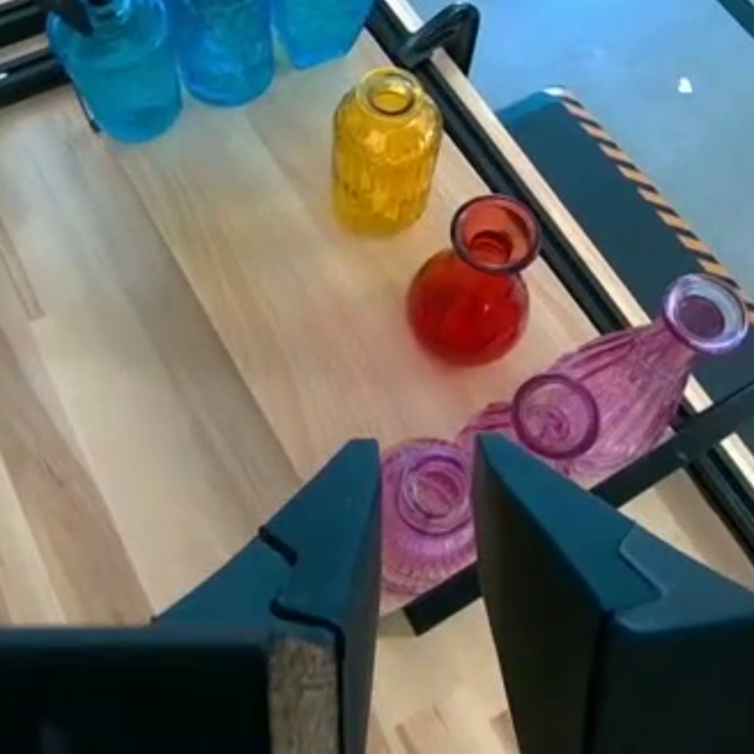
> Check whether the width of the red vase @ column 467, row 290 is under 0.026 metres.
No.
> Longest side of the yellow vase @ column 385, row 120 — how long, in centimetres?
9.8 centimetres.
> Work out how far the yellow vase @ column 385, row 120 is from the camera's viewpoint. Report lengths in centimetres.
39.2 centimetres.
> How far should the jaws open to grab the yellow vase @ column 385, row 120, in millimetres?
58 millimetres.
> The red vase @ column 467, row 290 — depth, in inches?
15.0 inches.
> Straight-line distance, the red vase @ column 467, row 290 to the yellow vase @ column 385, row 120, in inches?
3.9 inches.
